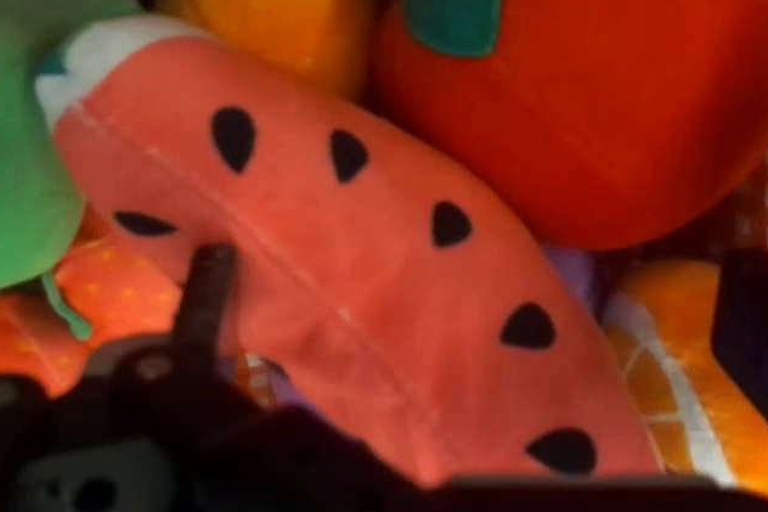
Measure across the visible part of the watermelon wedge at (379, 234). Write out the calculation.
Actual size ≈ 4.8 cm
Edges: (284, 376), (436, 150)
Size in the image = √((436 - 284)² + (376 - 150)²) = 272 px
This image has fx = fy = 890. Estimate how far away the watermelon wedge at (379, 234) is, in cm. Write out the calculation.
Distance = focal length · actual size / size in the image = 890 · 4.8 / 272 = 15.7 cm
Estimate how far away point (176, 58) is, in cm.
14.4
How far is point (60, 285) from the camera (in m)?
0.205
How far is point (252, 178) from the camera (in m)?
0.142
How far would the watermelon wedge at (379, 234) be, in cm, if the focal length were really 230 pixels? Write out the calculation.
Distance = focal length · actual size / size in the image = 230 · 4.8 / 272 = 4.1 cm
